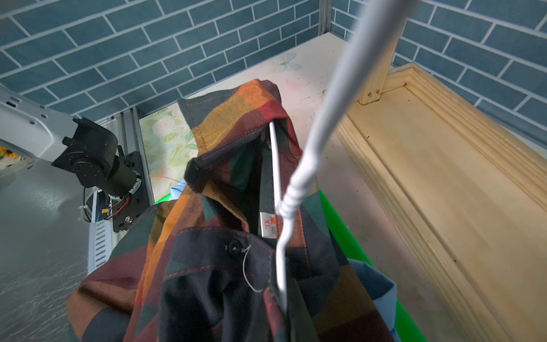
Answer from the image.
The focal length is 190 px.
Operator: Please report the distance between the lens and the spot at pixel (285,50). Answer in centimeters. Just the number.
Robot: 71.7
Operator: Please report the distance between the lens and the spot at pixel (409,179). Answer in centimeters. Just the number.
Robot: 36.0
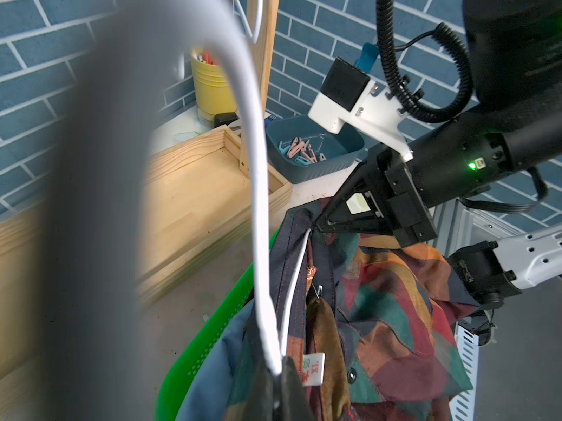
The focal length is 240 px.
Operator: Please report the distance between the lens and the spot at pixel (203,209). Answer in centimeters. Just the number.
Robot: 48.4
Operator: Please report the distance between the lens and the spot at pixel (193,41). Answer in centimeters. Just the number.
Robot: 7.8
